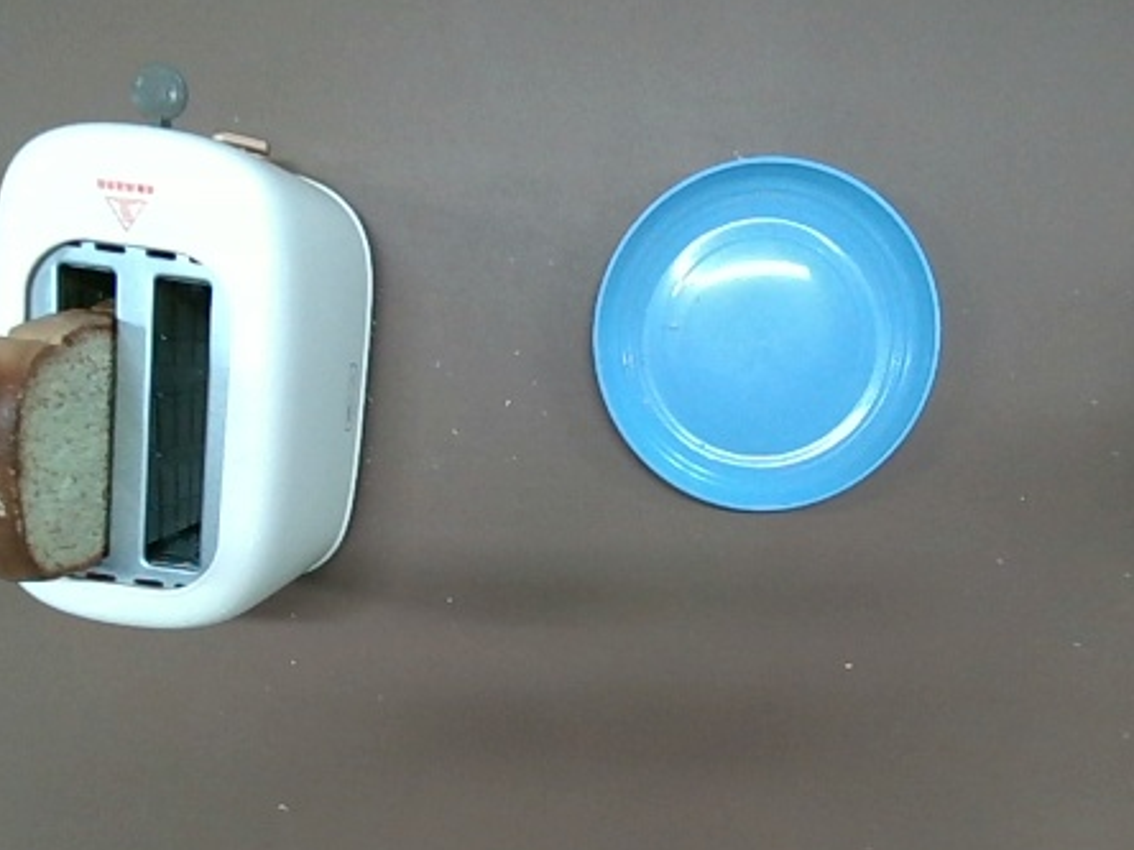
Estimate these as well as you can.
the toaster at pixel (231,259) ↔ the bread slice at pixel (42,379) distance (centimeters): 9.3
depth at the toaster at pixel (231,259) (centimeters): 42.2
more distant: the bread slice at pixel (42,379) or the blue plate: blue plate
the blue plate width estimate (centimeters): 19.6
